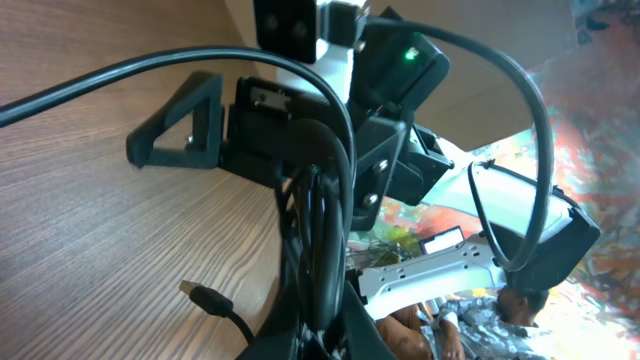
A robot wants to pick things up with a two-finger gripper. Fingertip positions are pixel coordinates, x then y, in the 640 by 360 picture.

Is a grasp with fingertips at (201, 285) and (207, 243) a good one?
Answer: No

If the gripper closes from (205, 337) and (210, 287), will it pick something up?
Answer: Yes

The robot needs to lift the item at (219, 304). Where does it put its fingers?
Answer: [[200, 334], [203, 280]]

